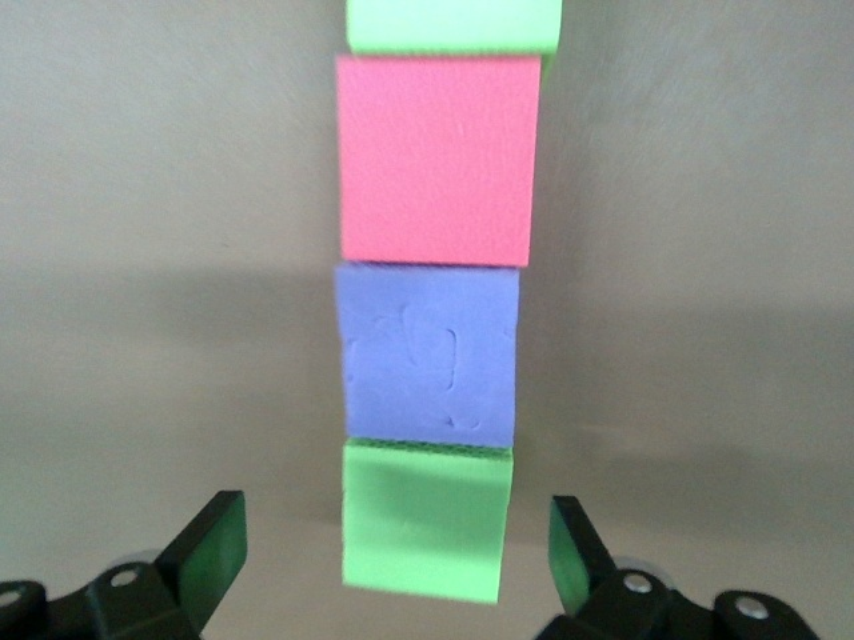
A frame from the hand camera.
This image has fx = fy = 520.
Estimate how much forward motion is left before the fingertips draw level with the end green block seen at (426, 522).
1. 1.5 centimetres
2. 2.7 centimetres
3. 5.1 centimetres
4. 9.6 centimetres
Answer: 1
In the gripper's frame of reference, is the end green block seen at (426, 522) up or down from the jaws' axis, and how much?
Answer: 0.7 centimetres down
